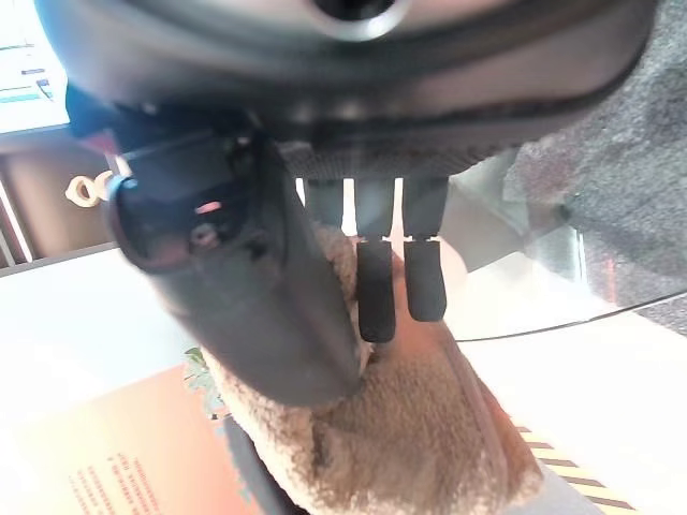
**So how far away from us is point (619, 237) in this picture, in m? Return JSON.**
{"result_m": 0.495}

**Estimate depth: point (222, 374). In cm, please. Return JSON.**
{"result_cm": 8.3}

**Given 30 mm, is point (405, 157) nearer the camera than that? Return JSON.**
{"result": false}

